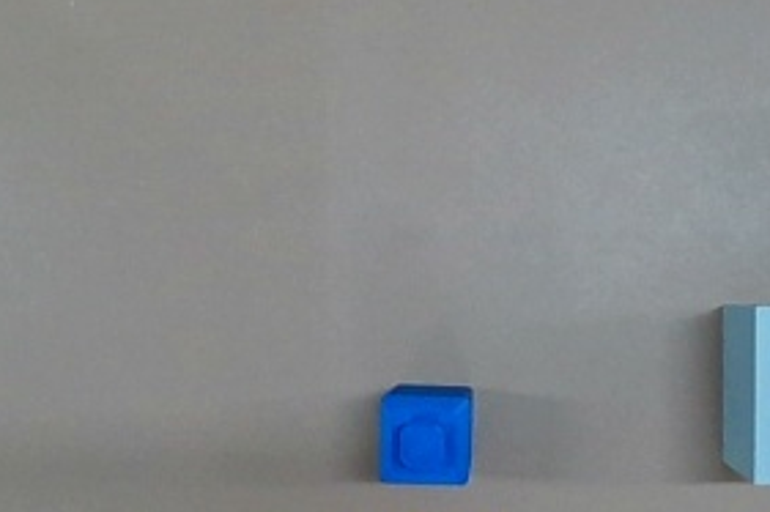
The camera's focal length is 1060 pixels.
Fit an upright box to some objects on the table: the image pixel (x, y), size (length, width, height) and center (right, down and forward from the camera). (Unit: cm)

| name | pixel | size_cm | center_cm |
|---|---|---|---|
| small blue cube | [426, 431] | [4.8, 4.7, 7.3] | [2.5, 9.4, 56.9] |

